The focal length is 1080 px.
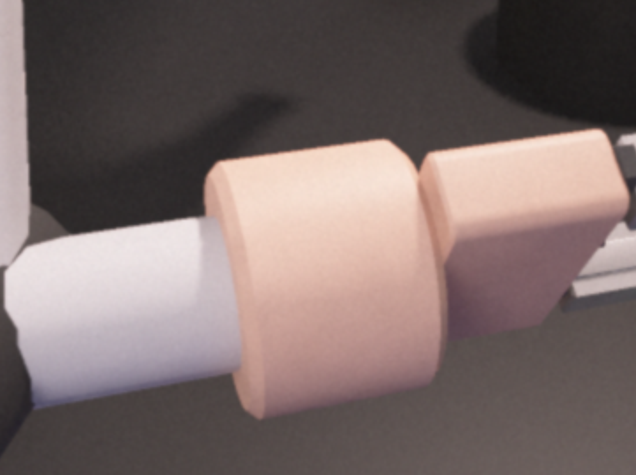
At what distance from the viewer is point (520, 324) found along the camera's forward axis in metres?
0.331

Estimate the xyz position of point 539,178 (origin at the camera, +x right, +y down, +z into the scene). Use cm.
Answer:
(5.5, -1.5, 26.5)

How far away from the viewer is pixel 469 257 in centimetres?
27.1

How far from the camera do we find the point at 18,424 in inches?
10.39

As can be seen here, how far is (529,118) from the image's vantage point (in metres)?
0.708

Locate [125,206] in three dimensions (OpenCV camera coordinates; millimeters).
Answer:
(-111, -18, 637)

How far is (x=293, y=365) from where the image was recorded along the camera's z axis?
26.3 cm

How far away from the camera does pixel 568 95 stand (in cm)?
71.5

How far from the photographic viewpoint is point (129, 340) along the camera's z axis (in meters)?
0.265

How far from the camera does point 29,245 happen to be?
27.4 centimetres

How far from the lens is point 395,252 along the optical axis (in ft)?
0.863
